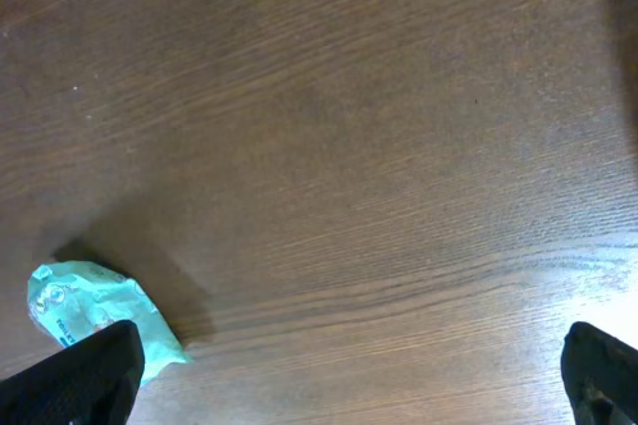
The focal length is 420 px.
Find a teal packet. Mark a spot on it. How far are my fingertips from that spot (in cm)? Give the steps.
Where the fingertips would meet: at (345, 346), depth ≈ 9.5 cm
Teal packet: at (83, 296), depth ≈ 28.6 cm
Ahead = object depth − fingertip depth = 28.6 − 9.5 = 19.1 cm
Right of the fingertips ≈ -18.2 cm
Down from the fingertips ≈ 3.7 cm
Total distance = √(ahead² + right² + down²) = √(19.1² + (-18.2)² + 3.7²) = 26.6 cm
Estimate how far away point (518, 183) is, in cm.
25.9
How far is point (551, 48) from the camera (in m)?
0.240
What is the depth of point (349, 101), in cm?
26.3
